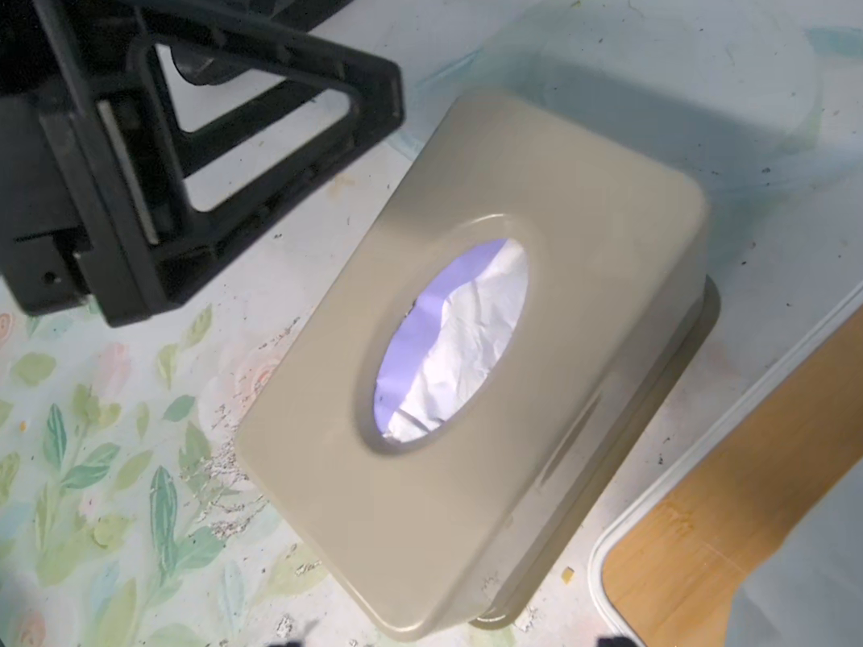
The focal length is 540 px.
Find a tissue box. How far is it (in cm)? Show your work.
Position in the image: (428, 520)
Opposite edges: (339, 581), (614, 144)
Apparent size = √((614 − 339)² + (581 − 144)²) = 516 px
Actual size ≈ 17.5 cm
Depth = focal length × actual size ÷ apparent size = 540 × 17.5 ÷ 516 = 18.3 cm
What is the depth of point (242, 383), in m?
0.352
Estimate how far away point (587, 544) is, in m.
0.253
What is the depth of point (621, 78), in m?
0.307
